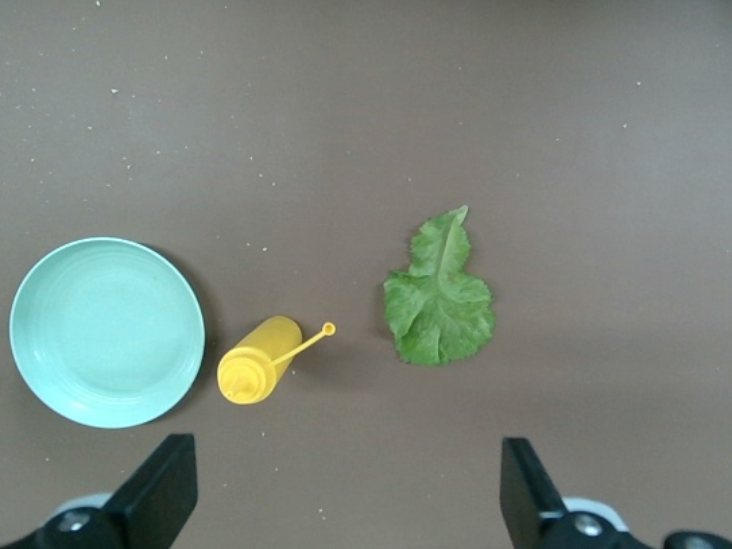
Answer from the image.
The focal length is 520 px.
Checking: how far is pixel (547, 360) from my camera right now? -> Approximately 21.6 in
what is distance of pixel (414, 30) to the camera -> Approximately 20.3 in
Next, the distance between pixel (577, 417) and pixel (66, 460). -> Approximately 21.9 in
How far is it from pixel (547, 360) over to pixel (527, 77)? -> Approximately 11.6 in
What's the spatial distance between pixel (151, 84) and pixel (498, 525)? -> Approximately 23.4 in
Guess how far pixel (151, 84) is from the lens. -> Approximately 21.1 in
